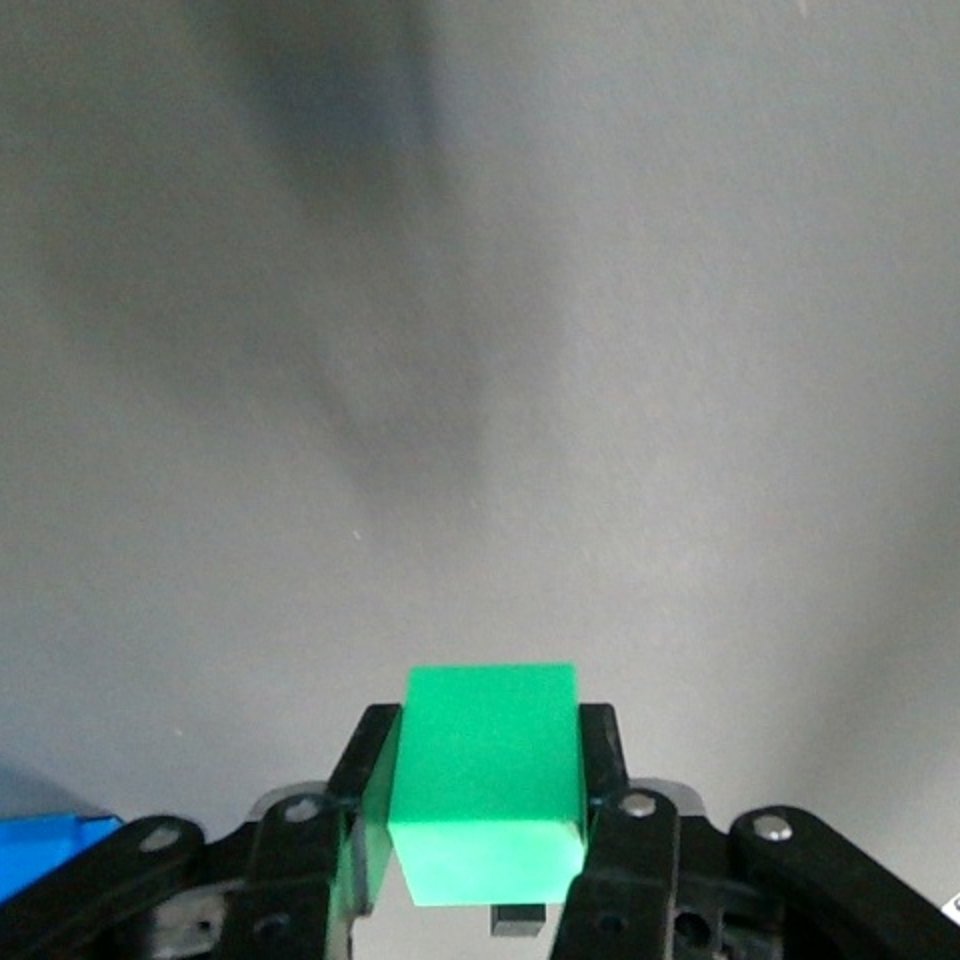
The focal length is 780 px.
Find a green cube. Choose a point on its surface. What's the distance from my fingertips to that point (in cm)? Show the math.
Where the fingertips would meet: at (491, 781), depth: about 16.4 cm
Green cube: at (489, 783), depth: about 13.4 cm
Forward = object depth - fingertip depth = 13.4 - 16.4 = -3.0 cm
Right of the fingertips: about 0.1 cm
Down from the fingertips: about -1.1 cm
Total distance = sqrt(forward^2 + right^2 + down^2) = sqrt((-3.0)^2 + 0.1^2 + (-1.1)^2) = 3.2 cm
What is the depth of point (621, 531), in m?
0.299
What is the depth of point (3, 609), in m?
0.317
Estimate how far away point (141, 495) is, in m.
0.273
